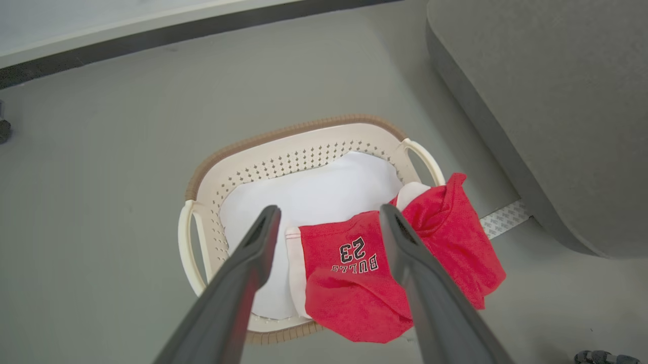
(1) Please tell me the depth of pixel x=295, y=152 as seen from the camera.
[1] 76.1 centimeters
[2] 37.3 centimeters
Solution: [2] 37.3 centimeters
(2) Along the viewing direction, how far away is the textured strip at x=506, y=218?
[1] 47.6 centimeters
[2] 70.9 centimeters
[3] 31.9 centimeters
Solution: [1] 47.6 centimeters
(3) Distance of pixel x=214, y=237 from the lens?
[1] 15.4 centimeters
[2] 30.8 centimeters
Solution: [2] 30.8 centimeters
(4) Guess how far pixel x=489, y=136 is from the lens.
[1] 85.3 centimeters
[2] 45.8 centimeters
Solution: [2] 45.8 centimeters
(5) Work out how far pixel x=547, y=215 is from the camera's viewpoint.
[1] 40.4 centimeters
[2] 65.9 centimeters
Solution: [1] 40.4 centimeters
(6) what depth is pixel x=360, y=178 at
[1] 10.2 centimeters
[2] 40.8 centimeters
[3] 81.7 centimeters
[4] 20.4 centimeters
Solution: [2] 40.8 centimeters
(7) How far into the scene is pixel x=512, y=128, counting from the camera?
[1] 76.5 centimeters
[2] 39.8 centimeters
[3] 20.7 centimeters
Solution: [2] 39.8 centimeters
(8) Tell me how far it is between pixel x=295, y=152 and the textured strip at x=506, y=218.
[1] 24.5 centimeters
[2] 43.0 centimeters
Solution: [2] 43.0 centimeters
